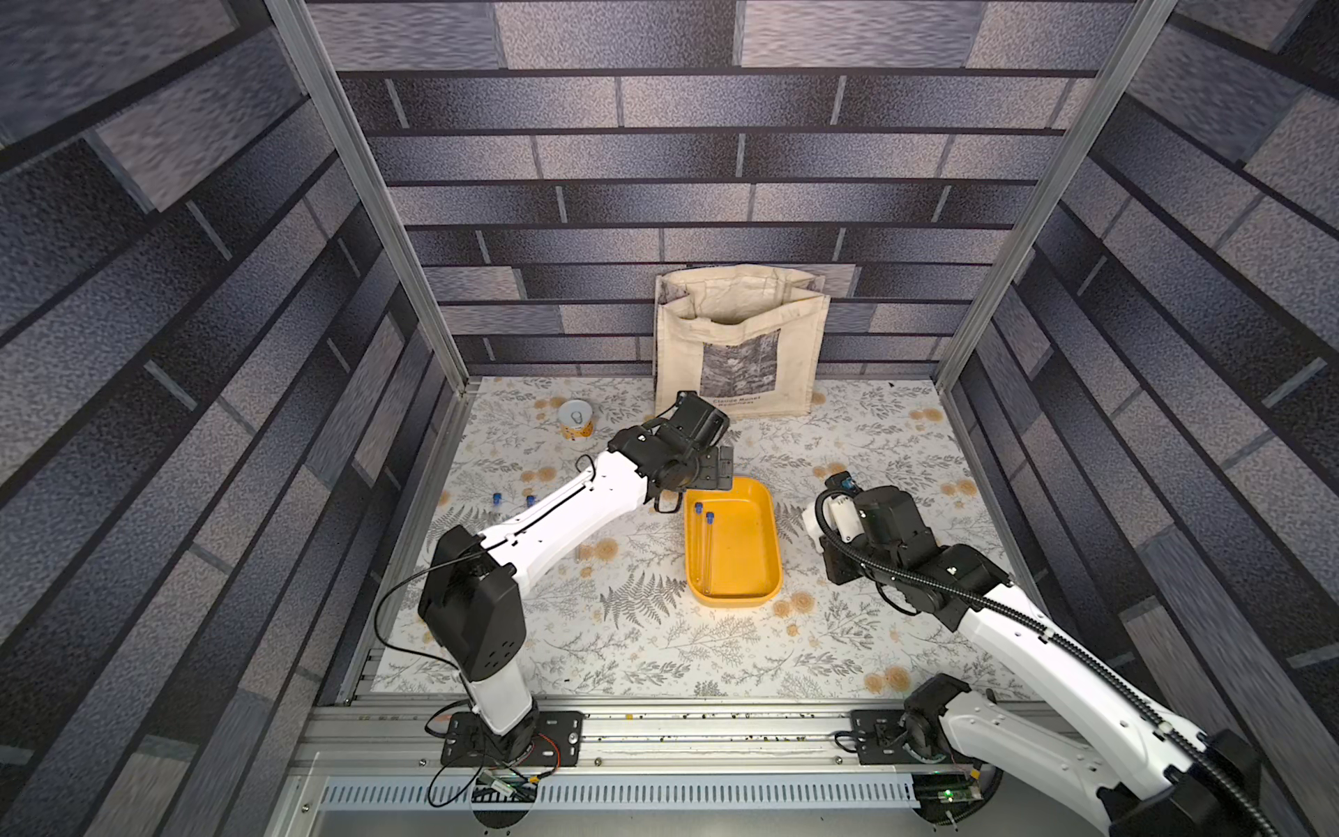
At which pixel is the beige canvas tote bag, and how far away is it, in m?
(738, 341), 0.950 m
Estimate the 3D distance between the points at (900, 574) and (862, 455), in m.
0.592
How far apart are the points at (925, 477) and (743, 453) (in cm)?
38.1
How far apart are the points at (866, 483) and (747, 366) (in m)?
0.348
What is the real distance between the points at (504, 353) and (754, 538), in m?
0.729
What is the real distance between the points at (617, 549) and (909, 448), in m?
0.664
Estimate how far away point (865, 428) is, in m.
1.144
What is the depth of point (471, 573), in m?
0.516
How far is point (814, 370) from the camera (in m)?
1.078
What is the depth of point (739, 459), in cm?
109.1
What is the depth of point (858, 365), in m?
1.256
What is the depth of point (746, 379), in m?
1.057
